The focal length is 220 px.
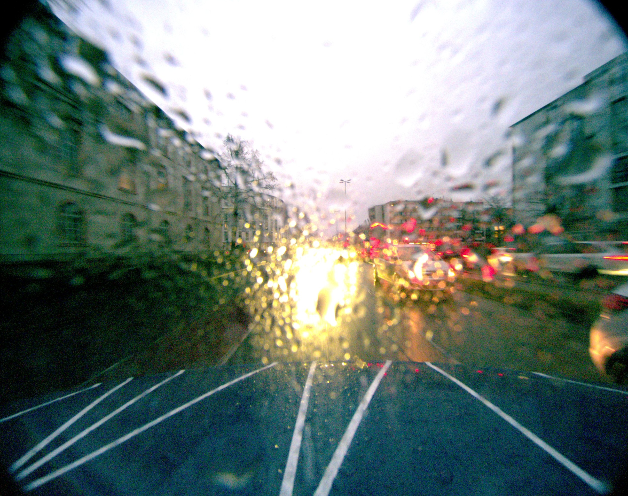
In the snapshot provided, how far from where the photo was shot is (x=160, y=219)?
18307mm

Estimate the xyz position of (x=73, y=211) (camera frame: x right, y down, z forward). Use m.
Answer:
(-13.27, -2.13, 12.10)

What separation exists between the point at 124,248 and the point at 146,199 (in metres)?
4.26

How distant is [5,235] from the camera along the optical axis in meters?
9.23

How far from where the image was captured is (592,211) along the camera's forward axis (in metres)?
22.9

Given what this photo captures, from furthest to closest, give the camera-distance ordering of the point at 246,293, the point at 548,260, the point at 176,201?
1. the point at 176,201
2. the point at 548,260
3. the point at 246,293

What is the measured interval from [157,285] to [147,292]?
1.66 m

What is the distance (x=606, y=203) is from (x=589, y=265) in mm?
23319

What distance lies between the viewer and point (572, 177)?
24519 mm

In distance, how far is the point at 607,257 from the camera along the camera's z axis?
7.97 m

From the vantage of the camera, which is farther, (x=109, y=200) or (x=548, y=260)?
(x=109, y=200)

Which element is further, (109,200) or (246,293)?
(109,200)

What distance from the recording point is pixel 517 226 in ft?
101

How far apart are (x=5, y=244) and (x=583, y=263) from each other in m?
23.3

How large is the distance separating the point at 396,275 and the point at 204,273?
12.6m

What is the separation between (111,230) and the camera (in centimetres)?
1392

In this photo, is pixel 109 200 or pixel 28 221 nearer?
pixel 28 221

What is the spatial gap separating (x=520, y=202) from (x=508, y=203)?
2558mm

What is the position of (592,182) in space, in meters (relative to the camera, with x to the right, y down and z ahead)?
(28.64, -7.04, 22.83)

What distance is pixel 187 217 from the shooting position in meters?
21.9

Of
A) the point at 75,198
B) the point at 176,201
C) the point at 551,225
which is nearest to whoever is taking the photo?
the point at 75,198

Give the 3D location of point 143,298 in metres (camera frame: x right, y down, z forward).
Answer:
(-6.03, 1.68, 7.73)

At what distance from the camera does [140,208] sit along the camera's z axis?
16.2 metres
